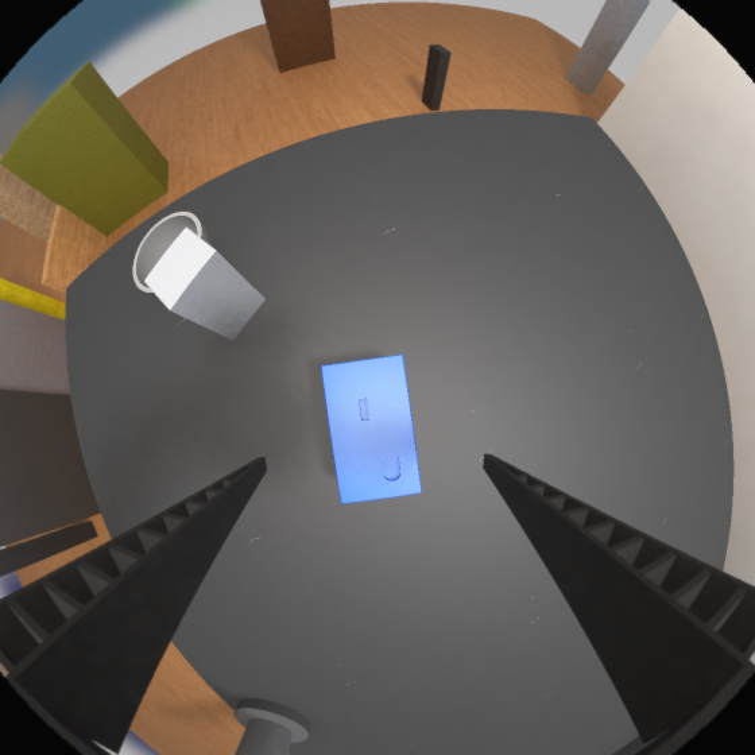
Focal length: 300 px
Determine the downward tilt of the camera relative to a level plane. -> 85°.
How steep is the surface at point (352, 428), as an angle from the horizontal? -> 0°.
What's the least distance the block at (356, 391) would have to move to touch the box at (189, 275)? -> 0.08 meters.
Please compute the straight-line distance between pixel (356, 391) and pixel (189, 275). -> 0.11 meters.
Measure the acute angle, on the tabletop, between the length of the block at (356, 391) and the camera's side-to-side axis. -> 82°.
